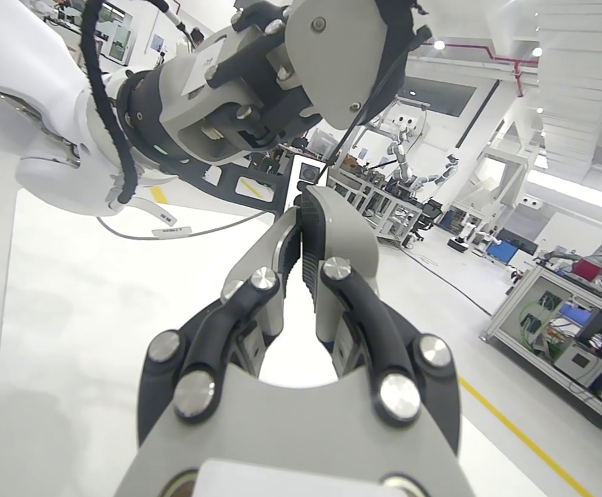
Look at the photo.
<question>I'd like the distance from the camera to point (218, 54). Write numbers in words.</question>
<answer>thirteen centimetres</answer>
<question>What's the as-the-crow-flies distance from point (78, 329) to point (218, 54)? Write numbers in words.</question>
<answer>thirty-six centimetres</answer>
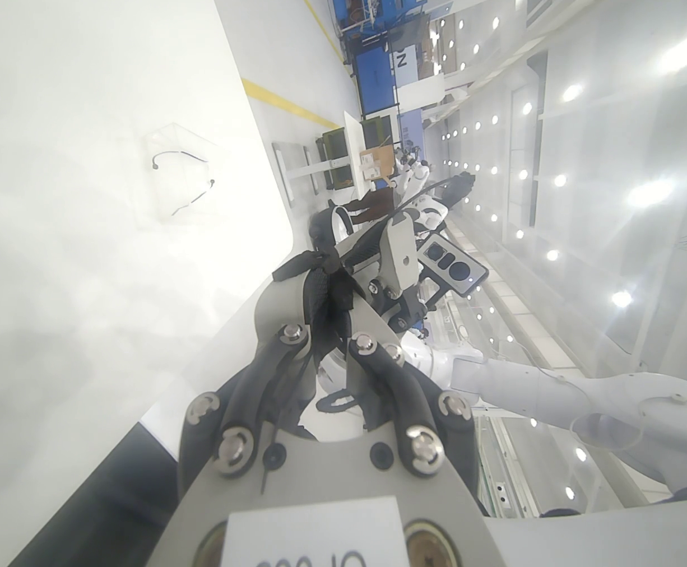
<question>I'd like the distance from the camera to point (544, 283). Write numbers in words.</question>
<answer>five hundred eighteen centimetres</answer>
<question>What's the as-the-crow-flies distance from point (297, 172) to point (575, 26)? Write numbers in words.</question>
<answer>five hundred seventy centimetres</answer>
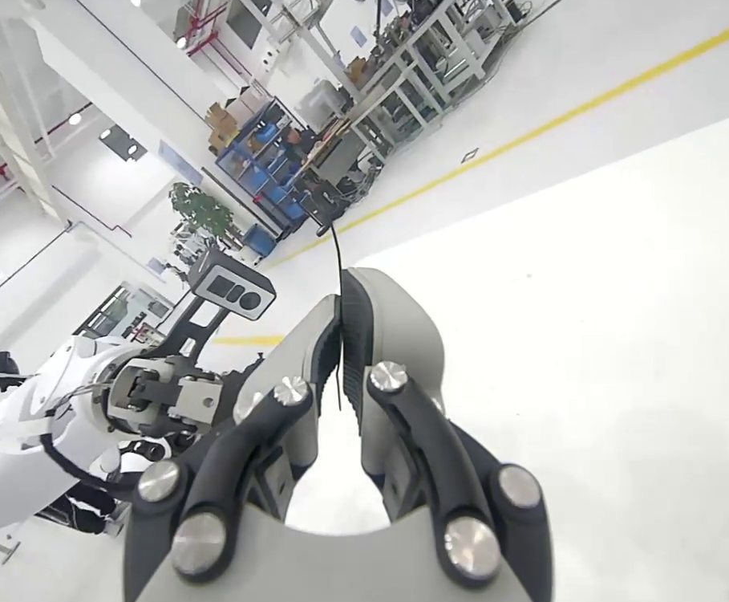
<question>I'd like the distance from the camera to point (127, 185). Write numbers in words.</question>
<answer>five hundred eighty-nine centimetres</answer>
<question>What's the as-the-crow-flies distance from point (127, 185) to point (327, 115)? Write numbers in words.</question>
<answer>four hundred sixteen centimetres</answer>
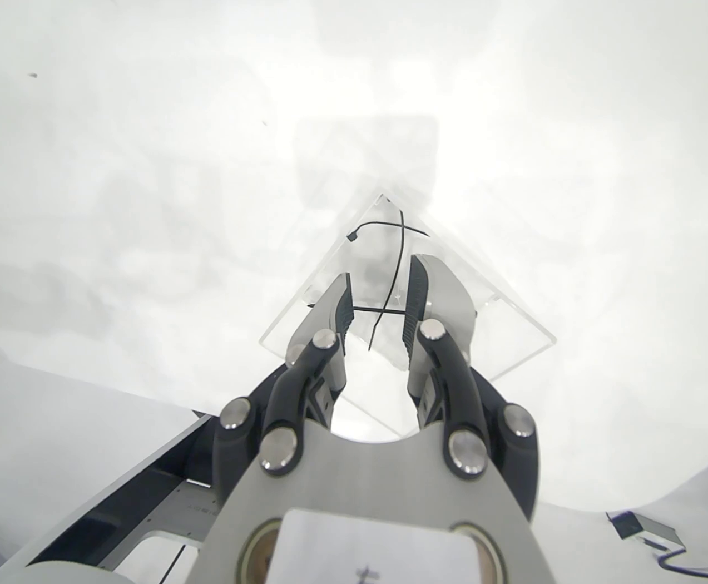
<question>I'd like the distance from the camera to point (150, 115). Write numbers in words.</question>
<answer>thirteen centimetres</answer>
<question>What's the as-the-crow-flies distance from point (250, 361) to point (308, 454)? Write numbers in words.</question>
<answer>sixteen centimetres</answer>
